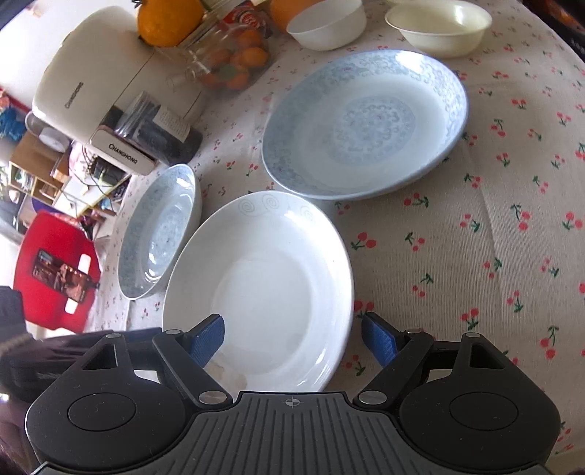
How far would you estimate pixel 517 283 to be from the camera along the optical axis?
109 mm

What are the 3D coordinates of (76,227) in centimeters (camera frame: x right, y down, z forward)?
(-50.6, -5.8, 48.7)

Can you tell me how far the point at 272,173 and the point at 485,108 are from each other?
0.174m

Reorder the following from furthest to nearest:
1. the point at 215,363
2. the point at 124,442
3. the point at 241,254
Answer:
the point at 241,254, the point at 215,363, the point at 124,442

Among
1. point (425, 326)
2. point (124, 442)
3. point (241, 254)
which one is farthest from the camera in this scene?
point (241, 254)

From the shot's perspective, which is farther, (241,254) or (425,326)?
(241,254)

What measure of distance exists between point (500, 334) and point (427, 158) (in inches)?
4.60

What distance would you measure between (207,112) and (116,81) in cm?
15.7

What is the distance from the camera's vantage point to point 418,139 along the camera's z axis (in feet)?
0.549

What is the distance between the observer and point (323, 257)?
163 mm

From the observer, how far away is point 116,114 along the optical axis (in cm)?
29.3

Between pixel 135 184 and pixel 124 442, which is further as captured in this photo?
pixel 135 184

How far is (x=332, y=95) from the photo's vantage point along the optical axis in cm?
22.7

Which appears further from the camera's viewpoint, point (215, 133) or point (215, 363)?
point (215, 133)

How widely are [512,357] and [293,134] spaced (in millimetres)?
228

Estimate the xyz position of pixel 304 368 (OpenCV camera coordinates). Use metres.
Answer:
(0.006, 0.067, 0.147)

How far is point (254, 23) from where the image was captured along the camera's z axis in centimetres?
32.5

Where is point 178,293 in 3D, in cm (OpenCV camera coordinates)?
(-8.8, 3.2, 19.5)

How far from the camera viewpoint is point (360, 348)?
0.146 meters

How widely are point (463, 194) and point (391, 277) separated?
0.070 metres

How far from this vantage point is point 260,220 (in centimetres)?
18.7

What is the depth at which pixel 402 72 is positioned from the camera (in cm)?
18.4

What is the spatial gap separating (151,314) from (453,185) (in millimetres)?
307
